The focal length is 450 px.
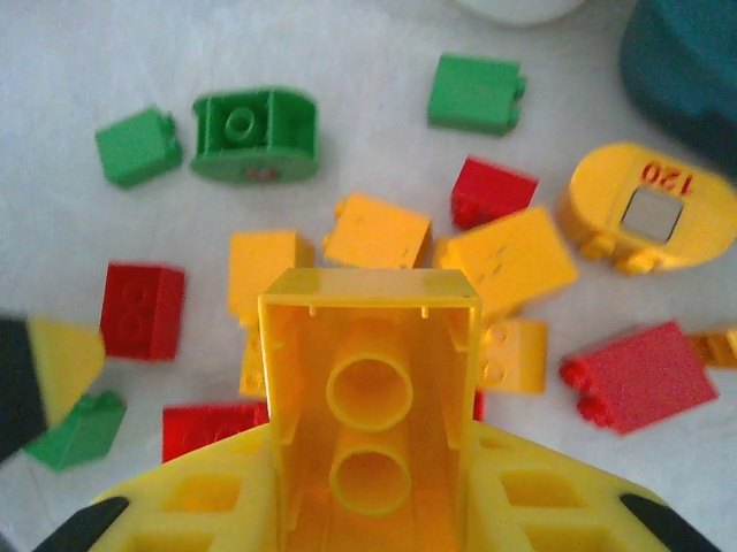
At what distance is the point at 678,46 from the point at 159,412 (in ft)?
0.90

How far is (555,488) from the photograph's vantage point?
0.07m

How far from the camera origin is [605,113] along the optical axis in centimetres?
21.6

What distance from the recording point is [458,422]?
2.71 inches

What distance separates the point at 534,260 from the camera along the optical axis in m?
0.17

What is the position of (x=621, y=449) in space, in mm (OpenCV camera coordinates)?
(112, 74, 194)

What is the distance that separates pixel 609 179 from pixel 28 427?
22.0 cm

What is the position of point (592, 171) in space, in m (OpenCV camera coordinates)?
(0.093, -0.043, 0.183)

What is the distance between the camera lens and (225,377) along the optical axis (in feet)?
0.76

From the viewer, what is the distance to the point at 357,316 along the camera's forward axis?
7.3 cm

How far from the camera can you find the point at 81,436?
212mm

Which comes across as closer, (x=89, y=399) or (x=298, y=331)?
(x=298, y=331)

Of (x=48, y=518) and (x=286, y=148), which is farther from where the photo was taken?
(x=48, y=518)

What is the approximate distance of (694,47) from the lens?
150mm

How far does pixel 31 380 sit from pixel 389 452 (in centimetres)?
12.0

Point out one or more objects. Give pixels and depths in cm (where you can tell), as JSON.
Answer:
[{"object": "yellow ring", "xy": [647, 207]}, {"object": "yellow brick", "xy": [369, 381], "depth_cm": 7.5}]

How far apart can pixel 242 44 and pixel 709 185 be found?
0.24 metres

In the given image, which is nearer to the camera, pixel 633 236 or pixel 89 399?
pixel 633 236
